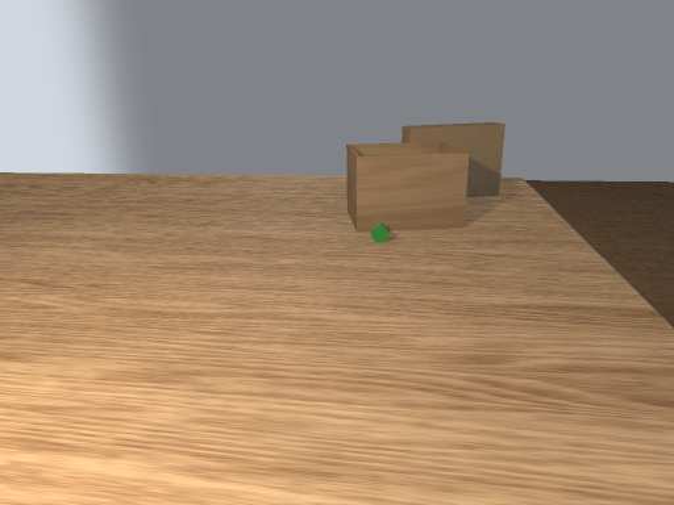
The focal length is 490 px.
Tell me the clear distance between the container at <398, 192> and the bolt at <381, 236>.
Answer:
14 mm
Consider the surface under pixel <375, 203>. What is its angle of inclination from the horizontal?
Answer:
90°
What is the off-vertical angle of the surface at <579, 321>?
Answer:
90°
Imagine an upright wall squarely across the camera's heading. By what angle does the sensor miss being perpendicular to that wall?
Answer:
70°
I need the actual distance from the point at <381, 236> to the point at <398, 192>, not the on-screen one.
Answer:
93 mm
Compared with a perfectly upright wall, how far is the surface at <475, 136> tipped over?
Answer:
0°
